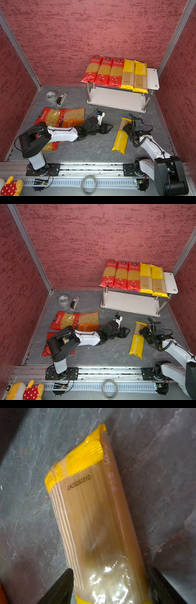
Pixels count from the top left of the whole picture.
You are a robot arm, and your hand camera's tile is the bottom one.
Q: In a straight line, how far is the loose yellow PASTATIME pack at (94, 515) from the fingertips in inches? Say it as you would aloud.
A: Two inches.
